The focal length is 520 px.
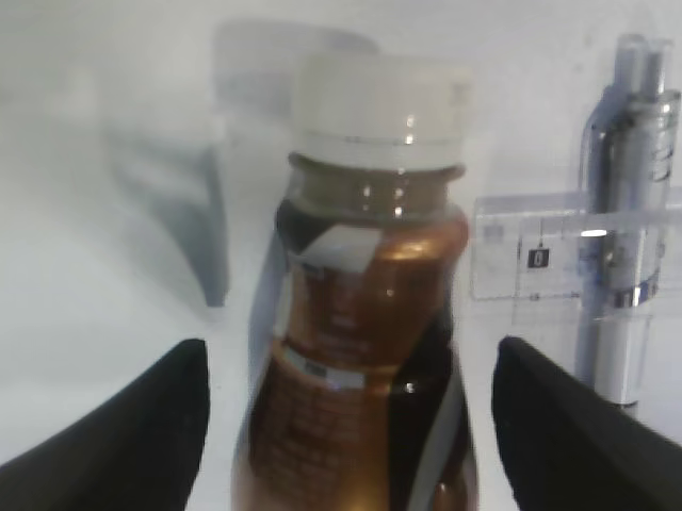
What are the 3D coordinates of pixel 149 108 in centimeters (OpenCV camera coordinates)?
(-4.4, -3.0, 12.0)

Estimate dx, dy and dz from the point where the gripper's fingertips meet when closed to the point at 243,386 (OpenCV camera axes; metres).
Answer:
(-0.031, 0.011, 0.031)

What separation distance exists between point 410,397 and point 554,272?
2.52 inches

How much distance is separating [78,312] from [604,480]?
126 mm

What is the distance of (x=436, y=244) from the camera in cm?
9.3

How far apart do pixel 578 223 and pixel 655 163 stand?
22mm

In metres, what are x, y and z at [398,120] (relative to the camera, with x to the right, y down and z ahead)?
(0.009, -0.019, 0.084)

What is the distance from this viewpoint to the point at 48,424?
153 millimetres

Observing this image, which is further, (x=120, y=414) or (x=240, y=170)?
(x=240, y=170)

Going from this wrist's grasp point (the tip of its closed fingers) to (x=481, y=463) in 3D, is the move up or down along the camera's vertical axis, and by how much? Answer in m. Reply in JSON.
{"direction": "down", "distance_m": 0.039}

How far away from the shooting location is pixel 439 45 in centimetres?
11.8

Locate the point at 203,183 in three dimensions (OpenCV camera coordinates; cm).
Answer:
(-3.4, -1.3, 12.8)

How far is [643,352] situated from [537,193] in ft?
0.181

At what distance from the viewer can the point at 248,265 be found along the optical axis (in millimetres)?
137

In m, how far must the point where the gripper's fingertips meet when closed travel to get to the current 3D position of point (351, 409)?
0.024

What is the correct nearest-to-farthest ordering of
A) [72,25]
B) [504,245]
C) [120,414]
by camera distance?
[120,414] → [72,25] → [504,245]

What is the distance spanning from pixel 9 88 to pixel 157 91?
1.26 inches

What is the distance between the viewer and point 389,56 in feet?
0.388

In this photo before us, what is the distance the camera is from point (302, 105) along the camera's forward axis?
0.296 feet

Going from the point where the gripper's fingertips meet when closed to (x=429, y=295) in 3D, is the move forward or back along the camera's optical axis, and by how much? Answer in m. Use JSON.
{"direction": "back", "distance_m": 0.025}

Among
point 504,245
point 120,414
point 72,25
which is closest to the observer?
point 120,414

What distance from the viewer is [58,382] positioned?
5.80 inches

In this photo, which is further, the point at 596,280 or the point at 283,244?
the point at 596,280

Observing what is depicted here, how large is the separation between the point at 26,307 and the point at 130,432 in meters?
0.076

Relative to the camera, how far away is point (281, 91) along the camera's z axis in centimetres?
12.0

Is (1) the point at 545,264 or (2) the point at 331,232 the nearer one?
(2) the point at 331,232

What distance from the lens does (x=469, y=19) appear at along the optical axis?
116mm
